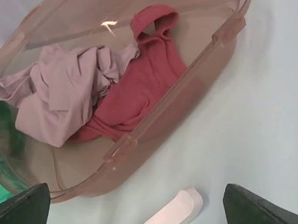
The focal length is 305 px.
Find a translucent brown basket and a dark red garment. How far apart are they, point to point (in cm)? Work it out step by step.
Translucent brown basket: at (120, 153), depth ≈ 30.8 cm
Dark red garment: at (143, 75), depth ≈ 45.9 cm
Gap across the image ≈ 12.1 cm
Depth gap = 45.9 − 30.8 = 15.1 cm
Straight-line distance = √(gap across the image² + depth gap²) = √(12.1² + 15.1²) = 19.3 cm
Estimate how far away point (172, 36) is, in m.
0.488
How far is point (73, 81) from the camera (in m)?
0.435
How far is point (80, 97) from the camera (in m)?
0.424
